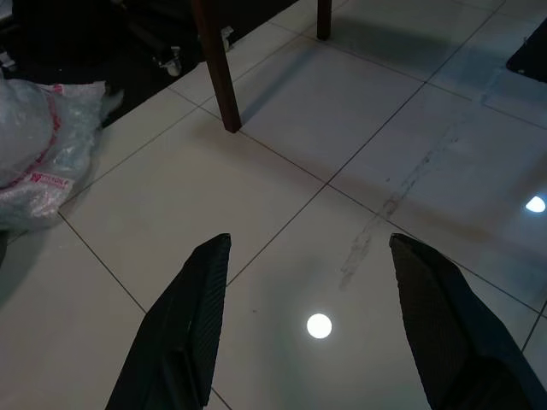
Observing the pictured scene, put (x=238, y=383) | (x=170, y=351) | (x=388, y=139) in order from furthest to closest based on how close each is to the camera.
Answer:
(x=388, y=139), (x=238, y=383), (x=170, y=351)

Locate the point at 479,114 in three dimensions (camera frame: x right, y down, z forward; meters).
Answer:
(0.606, -0.249, 1.026)

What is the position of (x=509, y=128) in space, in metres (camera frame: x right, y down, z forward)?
(0.670, -0.200, 0.987)

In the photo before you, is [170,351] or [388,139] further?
[388,139]

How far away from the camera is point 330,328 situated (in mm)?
734

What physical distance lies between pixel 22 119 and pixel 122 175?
273 mm

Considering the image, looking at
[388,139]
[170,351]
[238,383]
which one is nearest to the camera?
[170,351]

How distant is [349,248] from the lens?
0.830 meters

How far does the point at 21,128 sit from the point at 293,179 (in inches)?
27.52

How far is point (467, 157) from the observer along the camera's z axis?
3.095 ft

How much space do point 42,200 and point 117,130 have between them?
33.1 cm

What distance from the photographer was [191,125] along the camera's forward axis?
3.666 ft

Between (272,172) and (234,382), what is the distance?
1.734 ft

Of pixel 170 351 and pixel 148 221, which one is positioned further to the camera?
pixel 148 221

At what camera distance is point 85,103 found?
1.144 m

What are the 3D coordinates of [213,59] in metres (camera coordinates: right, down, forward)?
(-0.154, -0.355, 0.883)

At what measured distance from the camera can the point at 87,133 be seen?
3.532ft

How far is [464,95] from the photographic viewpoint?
107.9cm

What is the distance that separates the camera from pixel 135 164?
1046mm

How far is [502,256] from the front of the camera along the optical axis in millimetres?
796

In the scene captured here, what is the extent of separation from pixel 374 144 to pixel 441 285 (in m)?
0.967

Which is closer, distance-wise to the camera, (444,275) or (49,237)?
(444,275)

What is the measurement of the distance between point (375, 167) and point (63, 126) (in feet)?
3.007
